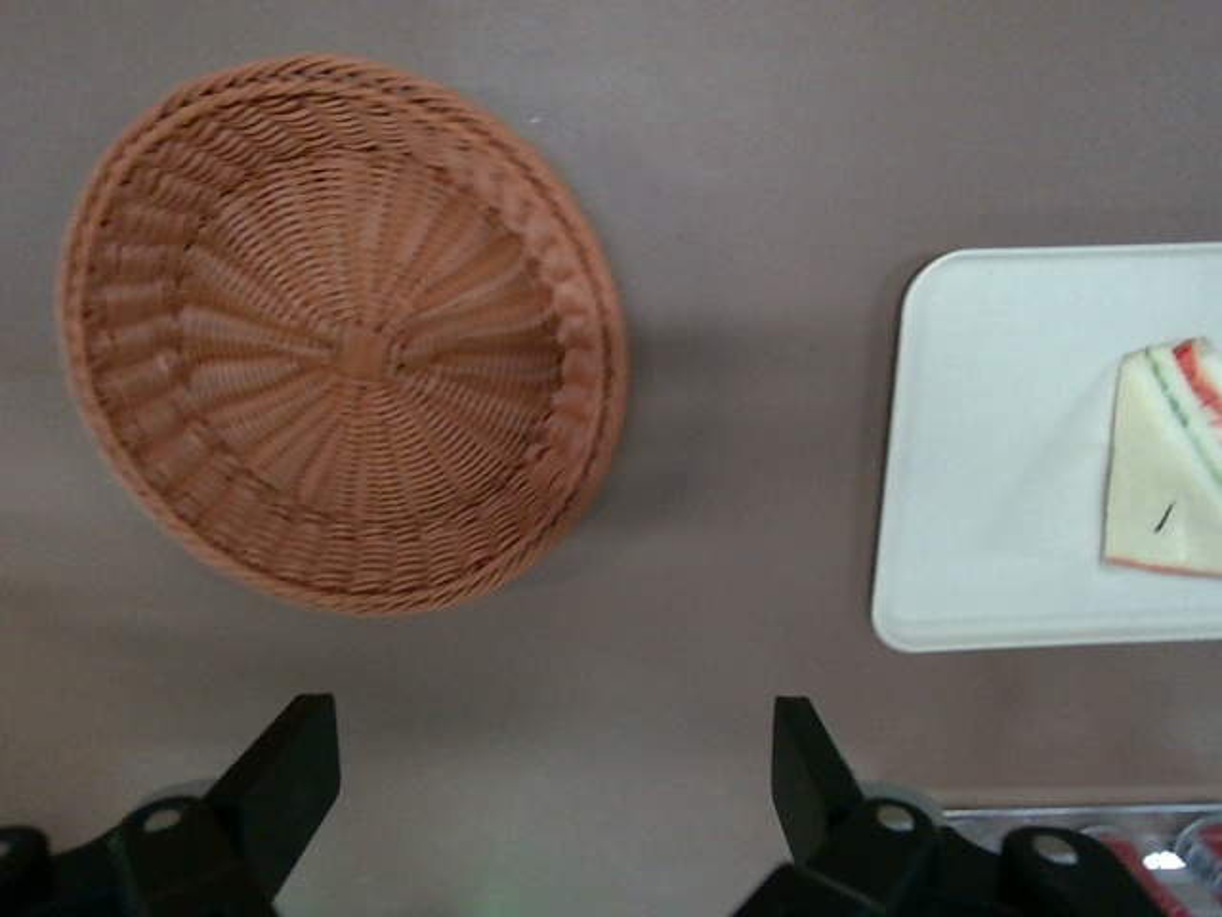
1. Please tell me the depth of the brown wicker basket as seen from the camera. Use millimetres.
Maybe 421 mm.
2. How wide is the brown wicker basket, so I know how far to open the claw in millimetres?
Around 286 mm across.
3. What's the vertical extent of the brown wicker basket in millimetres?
It's 59 mm tall.
